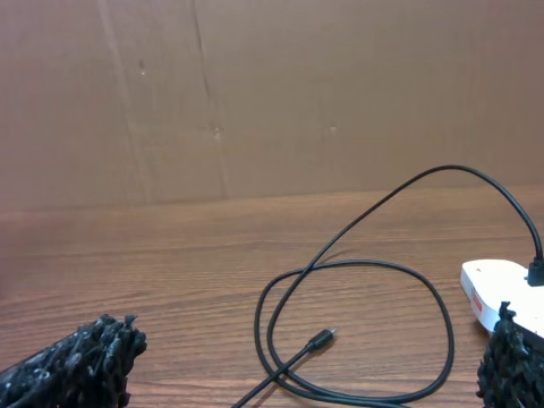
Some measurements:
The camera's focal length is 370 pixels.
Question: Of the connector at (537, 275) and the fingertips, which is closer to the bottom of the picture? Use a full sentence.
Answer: The fingertips are closer to the bottom edge than the connector at (537, 275).

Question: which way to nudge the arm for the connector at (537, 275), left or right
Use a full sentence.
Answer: With the gripper as reference, the connector at (537, 275) sits to the right.

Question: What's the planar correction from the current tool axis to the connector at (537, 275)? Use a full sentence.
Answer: Move the gripper 17.5 centimeters to the right and 9.9 centimeters down.

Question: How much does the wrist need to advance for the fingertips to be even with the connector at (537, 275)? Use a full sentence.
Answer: In the pointing direction, the distance still to close between the jaws and the connector at (537, 275) is 16.5 centimeters.

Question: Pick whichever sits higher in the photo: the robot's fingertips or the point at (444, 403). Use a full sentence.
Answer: In the photo, the robot's fingertips appear higher than the point at (444, 403).

